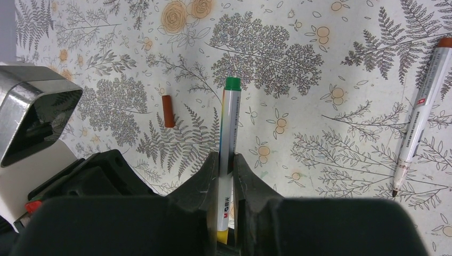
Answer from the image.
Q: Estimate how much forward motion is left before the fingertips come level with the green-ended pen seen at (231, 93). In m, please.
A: 0.02
